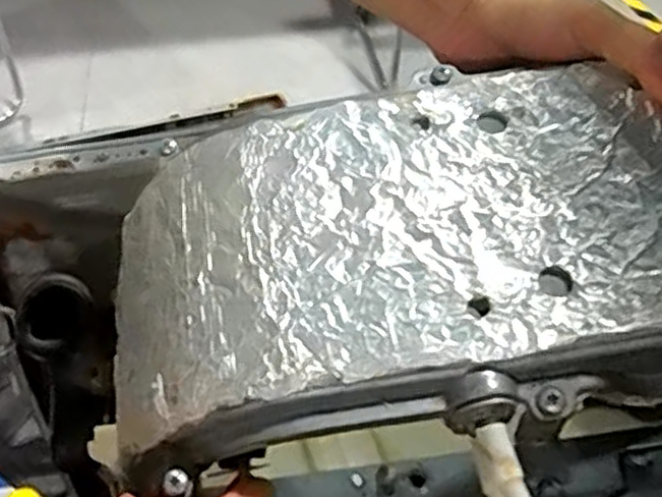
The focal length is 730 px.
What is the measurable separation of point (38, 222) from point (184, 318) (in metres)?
0.250

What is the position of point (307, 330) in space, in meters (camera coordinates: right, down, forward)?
(-0.009, 0.028, 0.267)

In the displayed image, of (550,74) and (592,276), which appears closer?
(592,276)

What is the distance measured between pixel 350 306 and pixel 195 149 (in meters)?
0.104

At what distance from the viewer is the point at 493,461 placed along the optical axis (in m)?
0.256

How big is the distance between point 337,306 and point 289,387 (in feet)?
0.107

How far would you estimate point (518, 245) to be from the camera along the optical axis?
0.276 m

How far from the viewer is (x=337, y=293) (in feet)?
0.890

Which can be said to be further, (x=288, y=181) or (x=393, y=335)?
(x=288, y=181)

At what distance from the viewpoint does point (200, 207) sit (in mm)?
303

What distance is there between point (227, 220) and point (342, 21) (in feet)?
5.455

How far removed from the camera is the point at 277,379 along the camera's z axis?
0.261m

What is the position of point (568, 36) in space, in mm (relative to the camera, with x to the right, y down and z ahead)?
(103, -93, 315)

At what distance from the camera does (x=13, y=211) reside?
478 millimetres

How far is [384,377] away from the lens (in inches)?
10.23

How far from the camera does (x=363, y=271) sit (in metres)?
0.275

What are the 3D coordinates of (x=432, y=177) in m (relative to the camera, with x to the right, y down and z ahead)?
(0.040, -0.029, 0.290)

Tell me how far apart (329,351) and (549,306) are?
77 millimetres

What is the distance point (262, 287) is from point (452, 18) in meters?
0.167

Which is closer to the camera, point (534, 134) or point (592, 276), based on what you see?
point (592, 276)

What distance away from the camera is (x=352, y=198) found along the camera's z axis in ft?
0.951
